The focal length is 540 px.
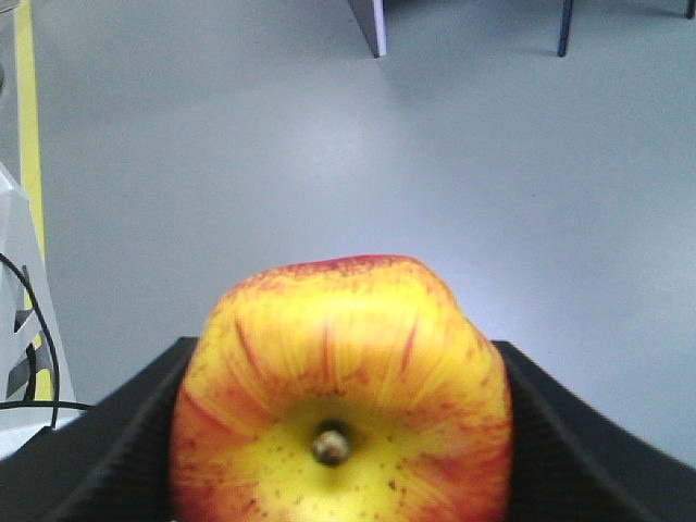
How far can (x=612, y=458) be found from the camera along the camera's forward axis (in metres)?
0.078

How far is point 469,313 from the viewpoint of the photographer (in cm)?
119.3

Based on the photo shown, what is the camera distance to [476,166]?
4.381 ft

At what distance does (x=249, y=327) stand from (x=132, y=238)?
1384mm

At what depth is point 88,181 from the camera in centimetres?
146.2

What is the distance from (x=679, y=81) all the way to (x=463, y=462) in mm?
1575

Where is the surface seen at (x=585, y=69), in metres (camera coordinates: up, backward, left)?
(0.454, -1.420, -0.613)

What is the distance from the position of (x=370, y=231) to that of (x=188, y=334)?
49.4 cm

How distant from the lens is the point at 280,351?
95 mm

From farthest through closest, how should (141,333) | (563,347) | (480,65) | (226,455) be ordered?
1. (480,65)
2. (141,333)
3. (563,347)
4. (226,455)

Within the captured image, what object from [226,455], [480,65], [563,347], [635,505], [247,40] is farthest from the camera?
[247,40]

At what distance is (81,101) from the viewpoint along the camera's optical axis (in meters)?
1.582

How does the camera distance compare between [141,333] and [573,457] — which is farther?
[141,333]

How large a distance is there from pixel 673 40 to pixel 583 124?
0.369 meters

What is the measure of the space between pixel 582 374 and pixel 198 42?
1.379 metres

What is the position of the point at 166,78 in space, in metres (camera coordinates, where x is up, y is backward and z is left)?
(0.479, -1.580, 0.542)

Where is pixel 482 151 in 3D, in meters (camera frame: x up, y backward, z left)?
(0.227, -1.352, -0.329)

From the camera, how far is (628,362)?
1.098 m

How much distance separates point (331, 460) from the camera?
0.320ft

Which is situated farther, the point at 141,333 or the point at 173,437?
the point at 141,333

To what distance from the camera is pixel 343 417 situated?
0.097 metres

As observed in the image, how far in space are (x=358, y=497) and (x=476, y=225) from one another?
1213 millimetres

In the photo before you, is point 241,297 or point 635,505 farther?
point 241,297
